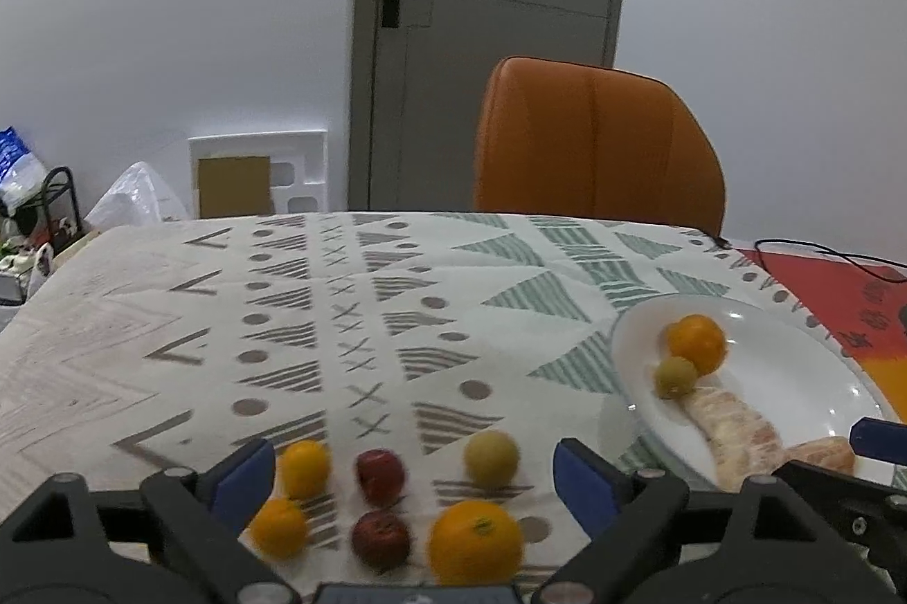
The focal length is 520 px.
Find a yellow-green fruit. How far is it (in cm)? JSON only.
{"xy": [491, 459], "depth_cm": 23.0}
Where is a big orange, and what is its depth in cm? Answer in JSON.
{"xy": [476, 542], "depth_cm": 17.8}
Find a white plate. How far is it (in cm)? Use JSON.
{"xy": [789, 360], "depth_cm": 30.1}
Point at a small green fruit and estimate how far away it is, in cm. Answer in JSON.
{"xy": [676, 376], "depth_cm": 27.6}
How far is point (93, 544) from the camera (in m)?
0.06
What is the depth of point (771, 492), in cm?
7.9
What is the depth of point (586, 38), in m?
1.49
